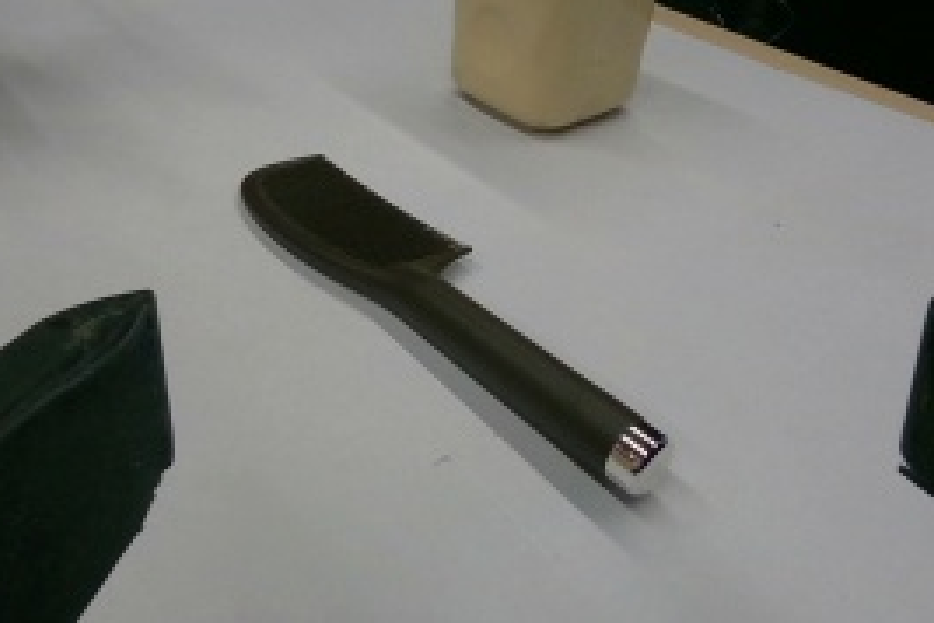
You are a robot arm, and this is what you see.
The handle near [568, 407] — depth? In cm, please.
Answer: 21.2
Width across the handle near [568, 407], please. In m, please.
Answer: 0.020
